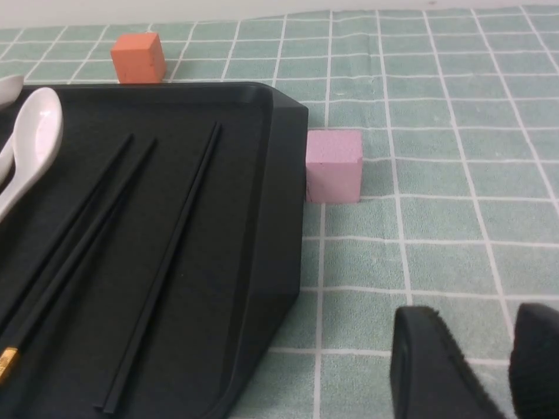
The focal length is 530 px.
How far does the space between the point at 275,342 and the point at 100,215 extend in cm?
14.5

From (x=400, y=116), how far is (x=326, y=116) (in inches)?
2.32

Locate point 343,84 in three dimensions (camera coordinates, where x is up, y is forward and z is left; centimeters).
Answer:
(11.0, 47.5, -5.6)

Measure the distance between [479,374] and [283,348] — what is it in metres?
0.096

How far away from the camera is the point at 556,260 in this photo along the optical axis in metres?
0.320

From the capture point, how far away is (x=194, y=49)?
54.0 centimetres

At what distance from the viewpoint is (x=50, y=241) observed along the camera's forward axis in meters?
0.326

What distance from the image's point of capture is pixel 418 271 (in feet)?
1.040

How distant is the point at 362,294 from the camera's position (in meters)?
0.307

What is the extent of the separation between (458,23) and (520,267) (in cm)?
32.8

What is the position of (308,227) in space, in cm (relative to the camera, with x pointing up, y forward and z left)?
(-1.2, 34.8, -1.9)

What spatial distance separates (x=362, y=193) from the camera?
371 millimetres

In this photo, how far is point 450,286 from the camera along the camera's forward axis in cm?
30.8

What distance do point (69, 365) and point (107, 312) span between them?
3.4cm

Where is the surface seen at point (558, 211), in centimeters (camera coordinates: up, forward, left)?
(-0.2, 34.9, -17.6)

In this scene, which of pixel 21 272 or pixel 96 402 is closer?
pixel 96 402

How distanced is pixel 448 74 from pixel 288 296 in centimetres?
30.4

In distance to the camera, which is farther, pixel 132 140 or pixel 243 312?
pixel 132 140

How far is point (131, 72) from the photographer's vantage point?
455mm

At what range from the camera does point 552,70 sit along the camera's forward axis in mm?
479

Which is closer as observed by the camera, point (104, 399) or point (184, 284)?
point (104, 399)

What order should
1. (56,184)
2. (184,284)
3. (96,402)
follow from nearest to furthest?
(96,402), (184,284), (56,184)

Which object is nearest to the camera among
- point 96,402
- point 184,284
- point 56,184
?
point 96,402
